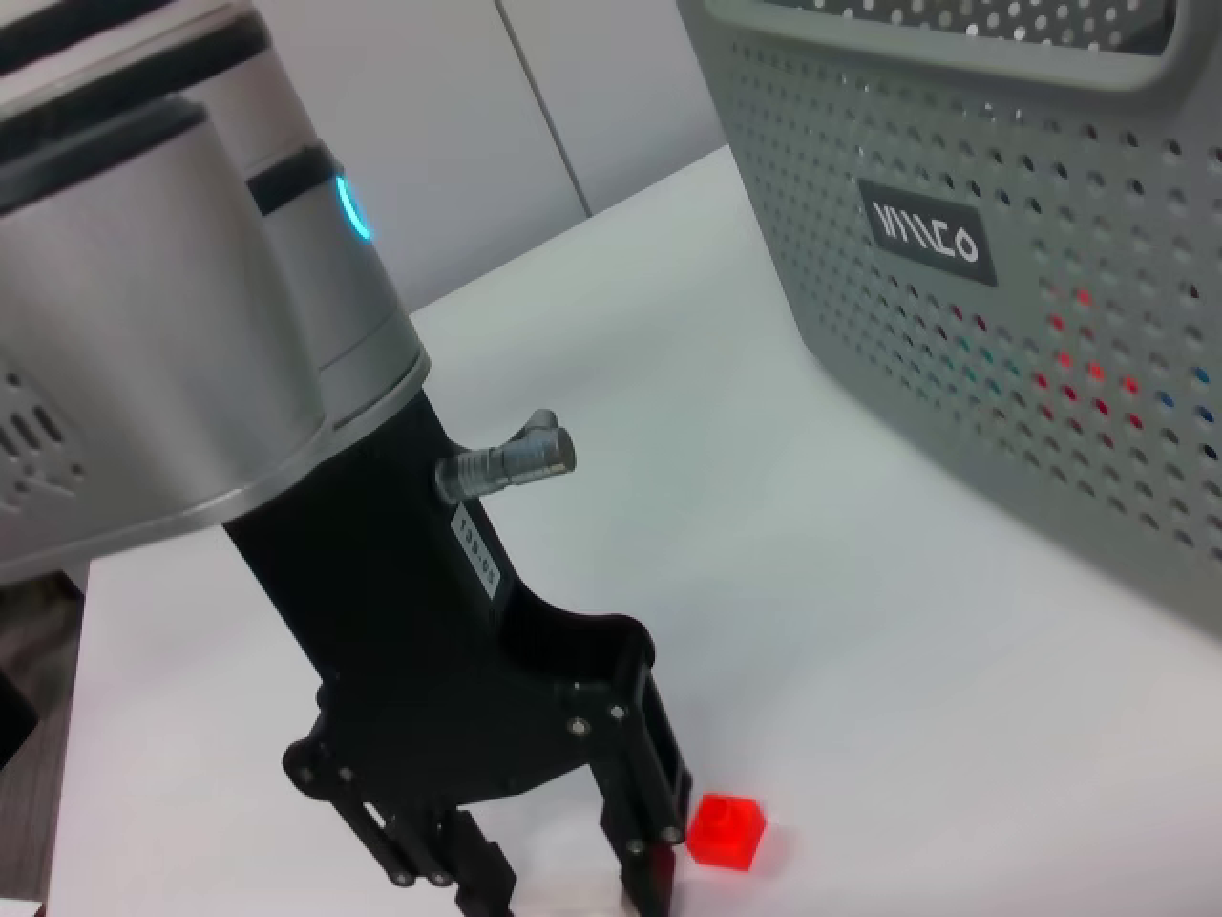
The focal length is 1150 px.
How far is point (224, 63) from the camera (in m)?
0.173
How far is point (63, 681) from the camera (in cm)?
191.8
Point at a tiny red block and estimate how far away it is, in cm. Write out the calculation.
Location: (726, 830)
Edge pixels: (716, 865), (737, 798)
Size in pixels = sqrt((737 - 716)**2 + (865 - 798)**2) = 70 px
Actual size ~ 1.7 cm
Distance = focal length * actual size / size in pixels = 1150 * 1.7 / 70 = 27.9 cm
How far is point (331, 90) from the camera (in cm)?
63.2
